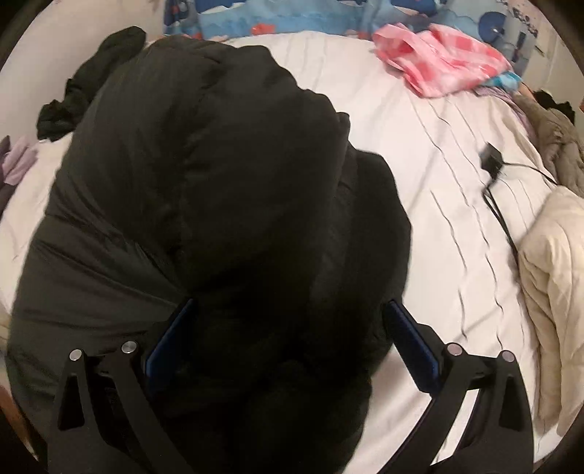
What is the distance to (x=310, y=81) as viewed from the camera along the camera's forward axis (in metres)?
0.322

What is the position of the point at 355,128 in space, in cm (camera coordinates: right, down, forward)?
(7.6, -13.2, 24.3)

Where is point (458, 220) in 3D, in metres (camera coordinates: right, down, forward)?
(0.153, -0.015, 0.165)

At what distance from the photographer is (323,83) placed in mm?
315

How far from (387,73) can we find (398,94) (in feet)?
0.331

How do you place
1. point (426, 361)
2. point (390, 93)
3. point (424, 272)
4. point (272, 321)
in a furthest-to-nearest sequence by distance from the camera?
1. point (390, 93)
2. point (424, 272)
3. point (272, 321)
4. point (426, 361)

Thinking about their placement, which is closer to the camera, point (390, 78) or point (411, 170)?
point (411, 170)

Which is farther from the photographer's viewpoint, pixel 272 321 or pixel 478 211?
pixel 478 211

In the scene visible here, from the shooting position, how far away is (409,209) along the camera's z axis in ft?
0.563

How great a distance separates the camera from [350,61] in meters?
0.357

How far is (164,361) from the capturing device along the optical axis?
2.62 inches

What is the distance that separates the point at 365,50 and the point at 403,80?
0.166 m

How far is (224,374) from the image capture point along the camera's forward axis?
9.6 cm

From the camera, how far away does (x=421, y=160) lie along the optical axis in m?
0.201

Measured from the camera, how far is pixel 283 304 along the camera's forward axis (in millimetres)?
111

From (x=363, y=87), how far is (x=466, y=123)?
0.185m

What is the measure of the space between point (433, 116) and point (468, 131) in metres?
0.062

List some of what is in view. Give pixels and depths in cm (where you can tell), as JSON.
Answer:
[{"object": "sheet", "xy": [438, 204], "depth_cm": 17.3}, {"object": "cable", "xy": [491, 159]}, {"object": "cream padded coat", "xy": [551, 263]}, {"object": "dark crumpled garment", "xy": [95, 77]}, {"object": "pink checked garment", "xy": [442, 62]}]
